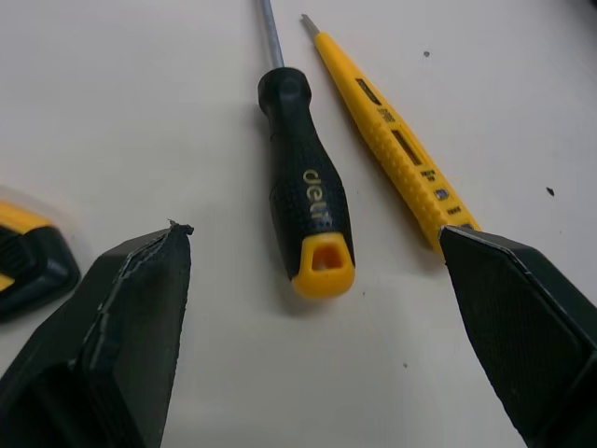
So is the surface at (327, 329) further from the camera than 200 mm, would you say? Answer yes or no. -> No.
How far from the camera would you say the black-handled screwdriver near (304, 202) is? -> 123 mm.
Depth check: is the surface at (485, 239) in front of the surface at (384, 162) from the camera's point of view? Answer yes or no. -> Yes.
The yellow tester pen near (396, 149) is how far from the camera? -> 141 mm.
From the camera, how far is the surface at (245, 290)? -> 120 mm.
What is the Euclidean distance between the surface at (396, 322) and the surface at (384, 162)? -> 62 mm.
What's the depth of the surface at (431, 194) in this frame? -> 132 mm.
